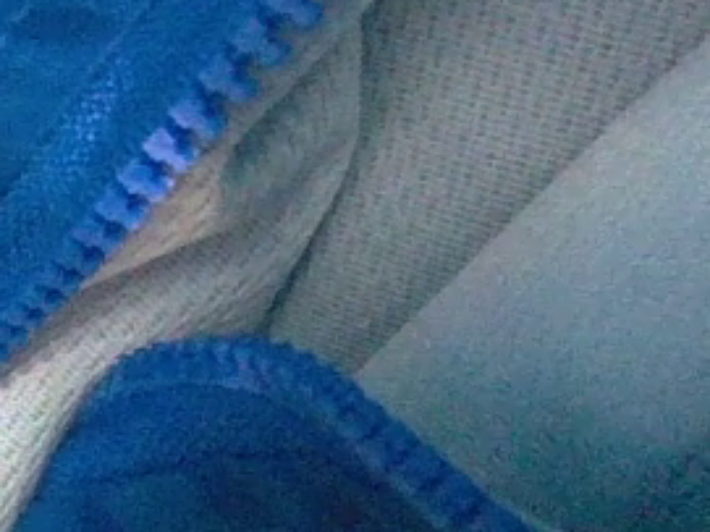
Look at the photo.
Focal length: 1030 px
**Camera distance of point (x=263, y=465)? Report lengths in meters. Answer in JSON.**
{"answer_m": 0.085}

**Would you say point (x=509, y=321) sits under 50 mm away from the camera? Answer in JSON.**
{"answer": false}

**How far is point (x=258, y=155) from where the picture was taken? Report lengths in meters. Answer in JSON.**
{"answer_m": 0.086}

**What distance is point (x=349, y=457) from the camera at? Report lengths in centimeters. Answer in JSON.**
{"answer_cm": 7.6}

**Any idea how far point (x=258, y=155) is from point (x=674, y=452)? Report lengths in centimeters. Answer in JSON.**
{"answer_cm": 4.0}

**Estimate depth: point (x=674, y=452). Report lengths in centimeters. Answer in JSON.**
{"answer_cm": 8.4}

